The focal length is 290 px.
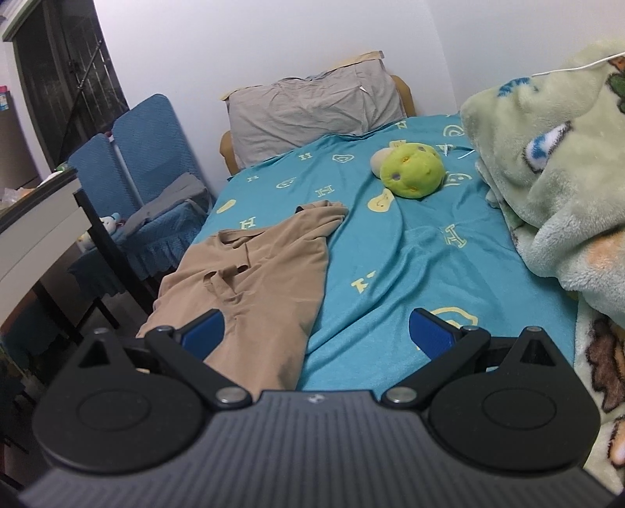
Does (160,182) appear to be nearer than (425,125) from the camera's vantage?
No

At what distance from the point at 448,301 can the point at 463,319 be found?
0.036m

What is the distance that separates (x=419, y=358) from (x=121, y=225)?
1501mm

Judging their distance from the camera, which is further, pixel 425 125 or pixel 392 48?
pixel 392 48

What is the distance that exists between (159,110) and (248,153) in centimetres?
59.3

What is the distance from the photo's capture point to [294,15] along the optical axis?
39.44 inches

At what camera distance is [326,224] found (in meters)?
0.489

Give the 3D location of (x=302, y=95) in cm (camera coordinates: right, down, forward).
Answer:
(-6.2, -57.7, 103.3)

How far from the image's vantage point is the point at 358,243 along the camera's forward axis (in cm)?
46.7

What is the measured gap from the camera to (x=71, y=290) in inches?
51.53

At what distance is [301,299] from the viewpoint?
0.363 metres

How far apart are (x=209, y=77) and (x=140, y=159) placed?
0.543 metres

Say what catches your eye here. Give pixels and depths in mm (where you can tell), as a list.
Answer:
- dark-legged bench (43, 219)
- teal sheet (391, 250): 406 mm
- grey pillow (313, 113): 1019 mm
- green plush toy (410, 172): 533 mm
- pale green fleece blanket (547, 164): 213 mm
- blue chair (156, 156): 1257 mm

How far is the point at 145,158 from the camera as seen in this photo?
1.247m

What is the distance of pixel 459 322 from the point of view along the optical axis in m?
0.279

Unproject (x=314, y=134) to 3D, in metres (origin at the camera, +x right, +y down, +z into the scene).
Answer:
(-0.012, -0.408, 1.043)

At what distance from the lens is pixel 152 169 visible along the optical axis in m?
1.276

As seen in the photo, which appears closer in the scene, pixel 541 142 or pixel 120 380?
pixel 120 380
